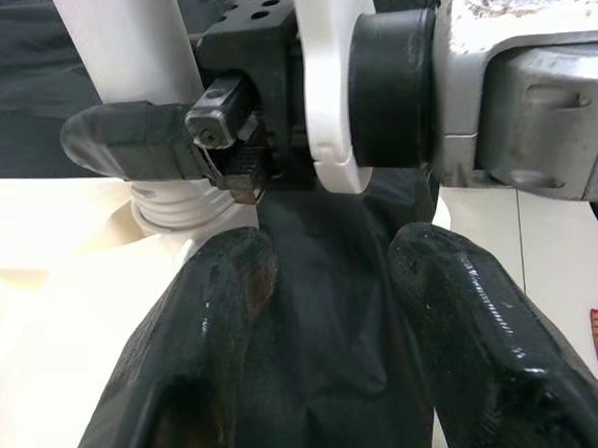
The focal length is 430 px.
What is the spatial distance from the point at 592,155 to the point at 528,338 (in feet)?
0.178

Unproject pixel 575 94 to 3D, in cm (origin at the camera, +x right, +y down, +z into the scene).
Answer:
(5.5, -2.6, 8.5)

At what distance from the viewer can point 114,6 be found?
13.3cm

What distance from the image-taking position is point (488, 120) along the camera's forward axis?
0.337 ft

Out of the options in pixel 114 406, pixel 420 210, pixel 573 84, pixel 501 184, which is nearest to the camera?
pixel 114 406

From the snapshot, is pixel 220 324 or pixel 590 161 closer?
pixel 220 324

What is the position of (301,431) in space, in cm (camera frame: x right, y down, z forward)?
(0.1, 7.4, 15.1)

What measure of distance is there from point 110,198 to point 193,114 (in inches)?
4.11

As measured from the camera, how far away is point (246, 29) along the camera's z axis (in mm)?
107

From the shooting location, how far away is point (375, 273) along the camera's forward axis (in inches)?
7.81

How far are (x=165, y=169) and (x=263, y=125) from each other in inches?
1.44

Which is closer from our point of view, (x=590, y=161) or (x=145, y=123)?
(x=590, y=161)

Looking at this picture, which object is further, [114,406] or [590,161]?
[590,161]

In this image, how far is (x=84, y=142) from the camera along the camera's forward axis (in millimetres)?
141

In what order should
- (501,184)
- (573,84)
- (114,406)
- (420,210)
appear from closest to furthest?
(114,406)
(573,84)
(501,184)
(420,210)

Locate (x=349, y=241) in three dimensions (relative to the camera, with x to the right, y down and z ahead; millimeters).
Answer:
(25, 8, 208)

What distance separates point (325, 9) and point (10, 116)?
29.2cm

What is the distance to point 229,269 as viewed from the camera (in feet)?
0.244

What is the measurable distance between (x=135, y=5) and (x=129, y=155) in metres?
0.048

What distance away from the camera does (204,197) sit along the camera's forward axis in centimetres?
16.3

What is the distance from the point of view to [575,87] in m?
0.084

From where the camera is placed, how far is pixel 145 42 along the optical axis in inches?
5.55
